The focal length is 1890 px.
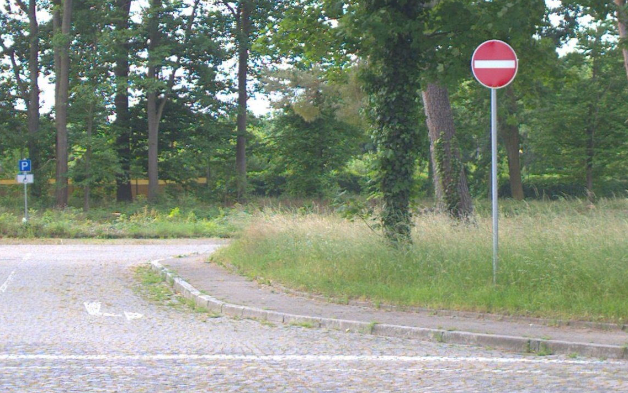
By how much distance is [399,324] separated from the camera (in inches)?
865

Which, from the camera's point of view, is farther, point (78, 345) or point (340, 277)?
point (340, 277)

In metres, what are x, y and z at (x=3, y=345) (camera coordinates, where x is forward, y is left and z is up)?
(18.92, 3.12, -1.49)

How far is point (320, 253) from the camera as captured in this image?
3079 centimetres

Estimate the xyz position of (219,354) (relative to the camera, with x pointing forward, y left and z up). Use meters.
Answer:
(18.09, 0.90, -1.50)

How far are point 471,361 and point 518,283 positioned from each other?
17.9ft

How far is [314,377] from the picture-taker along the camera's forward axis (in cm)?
1604

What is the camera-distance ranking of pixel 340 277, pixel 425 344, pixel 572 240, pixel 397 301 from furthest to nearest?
pixel 340 277
pixel 397 301
pixel 572 240
pixel 425 344

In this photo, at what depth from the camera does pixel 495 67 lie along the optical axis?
23436mm

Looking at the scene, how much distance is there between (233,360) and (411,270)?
8622 mm

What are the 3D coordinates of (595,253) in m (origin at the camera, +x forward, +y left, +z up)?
(21.99, -3.24, -0.65)

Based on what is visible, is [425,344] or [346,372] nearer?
[346,372]

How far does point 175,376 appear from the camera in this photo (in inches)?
622

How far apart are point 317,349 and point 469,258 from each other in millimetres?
5885

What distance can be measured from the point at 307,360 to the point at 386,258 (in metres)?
8.98

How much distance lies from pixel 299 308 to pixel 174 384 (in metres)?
9.68

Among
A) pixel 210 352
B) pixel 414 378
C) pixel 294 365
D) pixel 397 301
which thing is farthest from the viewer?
pixel 397 301

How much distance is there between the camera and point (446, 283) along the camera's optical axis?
25298mm

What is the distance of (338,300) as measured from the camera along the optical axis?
26102 mm

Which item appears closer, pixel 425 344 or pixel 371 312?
pixel 425 344

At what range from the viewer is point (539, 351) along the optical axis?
19793 millimetres

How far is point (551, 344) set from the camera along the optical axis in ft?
65.0

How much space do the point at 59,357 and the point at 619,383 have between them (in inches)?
206
